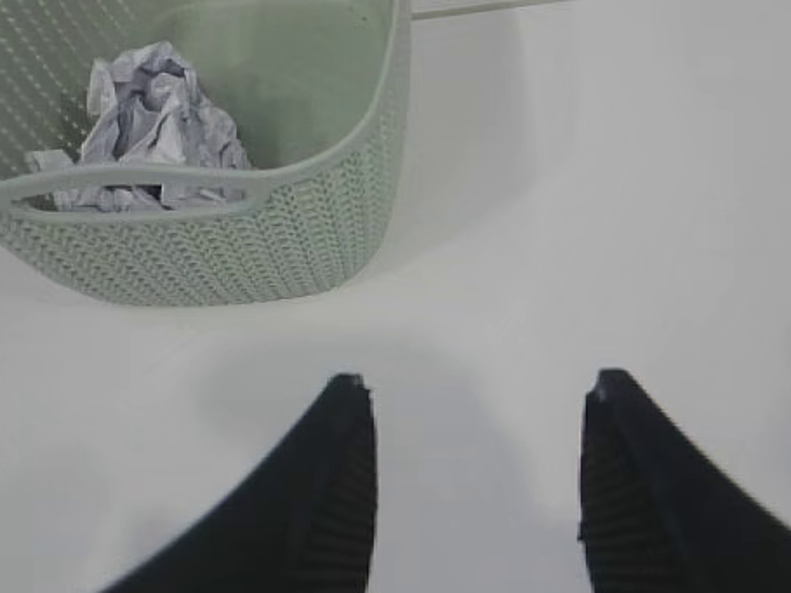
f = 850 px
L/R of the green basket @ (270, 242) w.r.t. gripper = Left.
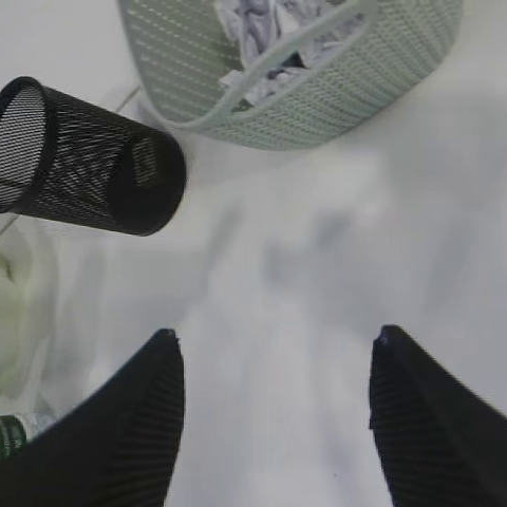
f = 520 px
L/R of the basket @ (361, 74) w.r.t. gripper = Right.
